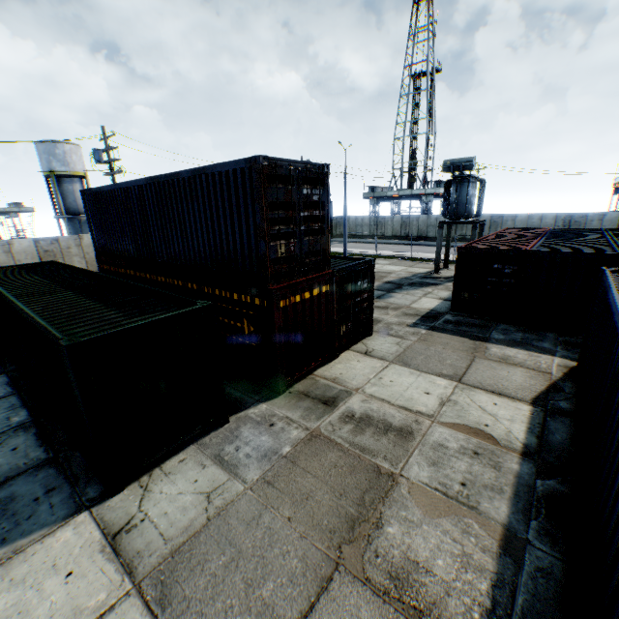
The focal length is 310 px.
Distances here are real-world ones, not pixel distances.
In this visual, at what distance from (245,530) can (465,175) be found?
71.3 ft

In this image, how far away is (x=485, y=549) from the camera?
4.54 metres

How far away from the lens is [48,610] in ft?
13.2

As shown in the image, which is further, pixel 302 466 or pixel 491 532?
pixel 302 466

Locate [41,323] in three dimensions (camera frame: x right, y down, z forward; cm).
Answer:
(-494, 26, 570)

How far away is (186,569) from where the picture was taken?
14.5 ft

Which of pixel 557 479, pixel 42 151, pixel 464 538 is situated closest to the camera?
pixel 464 538

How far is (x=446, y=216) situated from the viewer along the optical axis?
21938 mm

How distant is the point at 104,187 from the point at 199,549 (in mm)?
13344

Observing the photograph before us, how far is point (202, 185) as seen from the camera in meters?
8.46

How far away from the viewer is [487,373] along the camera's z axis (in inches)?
361

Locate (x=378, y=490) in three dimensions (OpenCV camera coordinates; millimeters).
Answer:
(1237, 3243, 5535)

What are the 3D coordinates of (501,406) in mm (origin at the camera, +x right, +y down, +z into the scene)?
(4764, 2412, 7680)

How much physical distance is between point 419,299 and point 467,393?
8.88 meters

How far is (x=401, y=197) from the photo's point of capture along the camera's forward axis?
173 feet

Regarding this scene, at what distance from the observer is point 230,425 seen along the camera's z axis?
738 centimetres

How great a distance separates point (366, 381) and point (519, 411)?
3.78m

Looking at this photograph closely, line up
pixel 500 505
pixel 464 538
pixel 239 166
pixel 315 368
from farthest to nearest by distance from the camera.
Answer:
pixel 315 368, pixel 239 166, pixel 500 505, pixel 464 538

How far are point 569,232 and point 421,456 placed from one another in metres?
19.7

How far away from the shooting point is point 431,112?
1948 inches

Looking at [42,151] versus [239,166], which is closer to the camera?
[239,166]

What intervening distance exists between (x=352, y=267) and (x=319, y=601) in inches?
326

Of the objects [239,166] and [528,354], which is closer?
[239,166]
